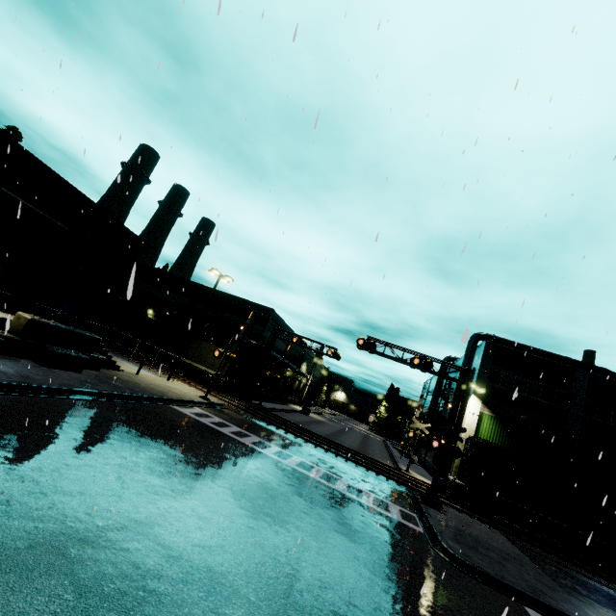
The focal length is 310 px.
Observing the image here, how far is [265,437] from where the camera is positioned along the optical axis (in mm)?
20078

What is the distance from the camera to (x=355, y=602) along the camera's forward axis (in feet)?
22.1

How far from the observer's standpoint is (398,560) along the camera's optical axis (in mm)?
9773

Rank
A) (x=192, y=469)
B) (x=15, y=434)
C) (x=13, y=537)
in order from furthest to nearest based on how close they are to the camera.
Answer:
(x=192, y=469) > (x=15, y=434) > (x=13, y=537)

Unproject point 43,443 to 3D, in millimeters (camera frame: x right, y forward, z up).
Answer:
(-6836, 7969, -3499)

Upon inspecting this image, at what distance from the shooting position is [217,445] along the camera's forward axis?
46.0ft

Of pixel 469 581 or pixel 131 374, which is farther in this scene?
pixel 131 374

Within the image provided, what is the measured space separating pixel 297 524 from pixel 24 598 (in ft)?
22.9

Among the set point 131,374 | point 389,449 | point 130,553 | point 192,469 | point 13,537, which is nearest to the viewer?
point 13,537

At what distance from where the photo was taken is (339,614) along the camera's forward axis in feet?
20.1

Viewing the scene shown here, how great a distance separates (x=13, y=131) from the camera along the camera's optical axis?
3838cm

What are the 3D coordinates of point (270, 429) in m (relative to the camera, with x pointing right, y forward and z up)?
(-2.87, 23.83, -9.42)

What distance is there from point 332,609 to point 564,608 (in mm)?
10613

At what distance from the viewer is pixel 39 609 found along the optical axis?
3.91 meters

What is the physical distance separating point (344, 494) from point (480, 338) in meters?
25.3

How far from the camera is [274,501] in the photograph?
33.9ft

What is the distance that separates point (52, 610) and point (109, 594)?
28.8 inches

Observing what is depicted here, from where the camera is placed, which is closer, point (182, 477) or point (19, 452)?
point (19, 452)

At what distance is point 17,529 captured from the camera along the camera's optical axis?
16.3ft

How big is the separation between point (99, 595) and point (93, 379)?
44.2 ft

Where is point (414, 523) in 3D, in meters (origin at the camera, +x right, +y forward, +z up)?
(5.06, 14.66, -10.24)

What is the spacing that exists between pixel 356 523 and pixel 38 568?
1004cm

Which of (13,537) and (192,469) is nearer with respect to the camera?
(13,537)
